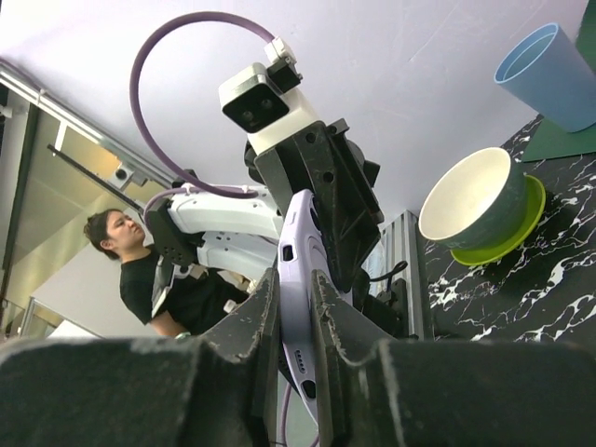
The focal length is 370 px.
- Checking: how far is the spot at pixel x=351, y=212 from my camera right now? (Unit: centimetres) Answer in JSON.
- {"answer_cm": 27.8}
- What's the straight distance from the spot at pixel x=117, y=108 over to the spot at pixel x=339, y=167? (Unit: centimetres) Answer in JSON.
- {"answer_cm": 72.2}
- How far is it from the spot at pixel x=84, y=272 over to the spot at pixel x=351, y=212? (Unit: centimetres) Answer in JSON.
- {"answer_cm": 238.2}
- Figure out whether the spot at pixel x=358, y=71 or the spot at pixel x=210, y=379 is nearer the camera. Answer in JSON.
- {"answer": "spot at pixel x=210, y=379"}
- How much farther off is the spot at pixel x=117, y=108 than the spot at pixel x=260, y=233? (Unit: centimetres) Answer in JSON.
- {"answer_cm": 34.0}
